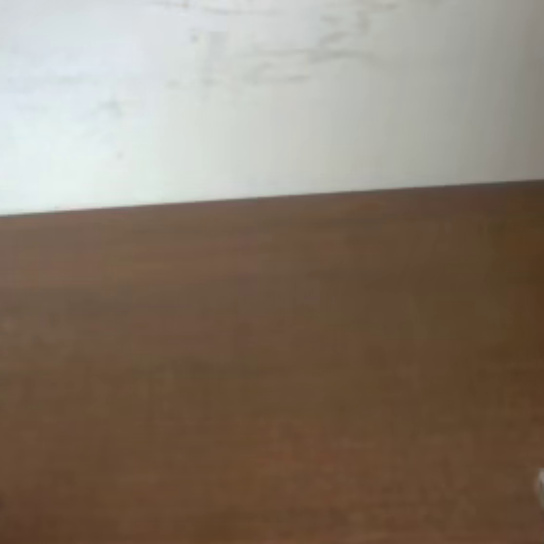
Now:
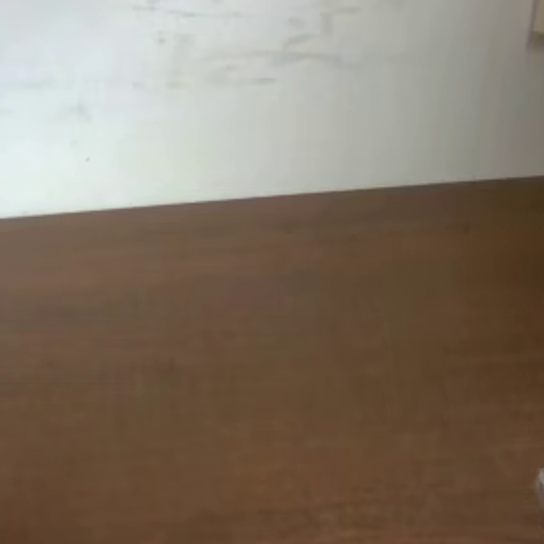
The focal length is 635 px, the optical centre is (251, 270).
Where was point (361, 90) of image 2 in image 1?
[394, 89]
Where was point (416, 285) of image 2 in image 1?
[448, 286]
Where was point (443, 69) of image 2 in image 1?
[478, 68]
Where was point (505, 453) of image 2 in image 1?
[539, 458]
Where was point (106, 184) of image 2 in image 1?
[137, 180]
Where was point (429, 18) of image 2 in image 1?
[465, 16]
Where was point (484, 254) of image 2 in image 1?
[518, 256]
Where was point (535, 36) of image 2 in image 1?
out of view
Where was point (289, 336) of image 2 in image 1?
[319, 335]
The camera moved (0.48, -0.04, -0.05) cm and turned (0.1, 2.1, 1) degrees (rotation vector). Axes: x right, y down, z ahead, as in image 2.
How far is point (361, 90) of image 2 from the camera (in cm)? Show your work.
Match in image 1: (394, 89)
Lens distortion: small
With the camera's turn undone = (394, 89) rotated by (-0.1, -2.1, -1) degrees = (367, 89)
Disparity in x = 367 - 361 = 6 px, too small to triangulate
Depth by eye ~ 59.2 cm
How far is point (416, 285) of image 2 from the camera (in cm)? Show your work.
Match in image 1: (448, 286)
Lens distortion: small
With the camera's turn undone = (448, 286) rotated by (-0.1, -2.1, -1) degrees = (423, 284)
Disparity in x = 423 - 416 = 7 px, too small to triangulate
Depth by eye ~ 47.6 cm
